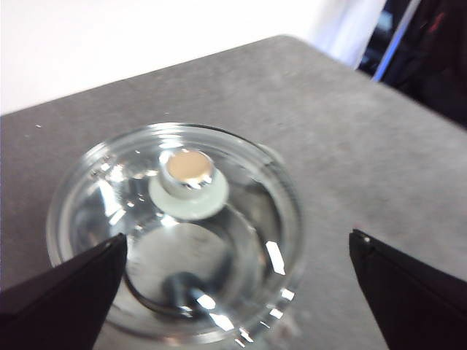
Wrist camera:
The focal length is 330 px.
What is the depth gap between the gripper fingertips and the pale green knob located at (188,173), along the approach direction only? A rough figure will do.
~0.16 m

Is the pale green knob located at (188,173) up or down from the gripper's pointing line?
down

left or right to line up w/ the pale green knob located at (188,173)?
left

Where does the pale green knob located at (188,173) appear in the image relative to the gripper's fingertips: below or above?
above

